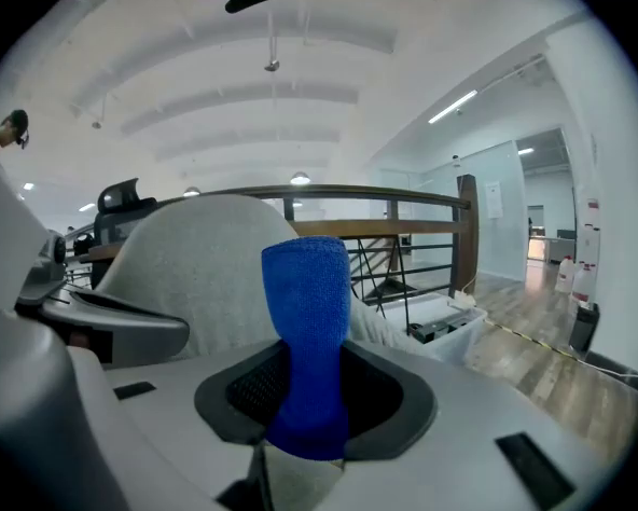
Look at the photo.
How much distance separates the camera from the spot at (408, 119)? 158 cm.
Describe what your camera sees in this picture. A blue fuzzy cloth-like item sits in front of a grey and black gripper, with a railing, a white bin and a bright white-walled room with a wood-look floor behind it.
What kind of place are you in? A bright indoor room with white walls
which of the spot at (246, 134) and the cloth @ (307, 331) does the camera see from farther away The spot at (246, 134).
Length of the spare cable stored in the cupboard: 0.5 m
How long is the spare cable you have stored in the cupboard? 0.5 m
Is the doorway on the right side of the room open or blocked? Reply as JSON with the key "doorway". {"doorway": "open"}
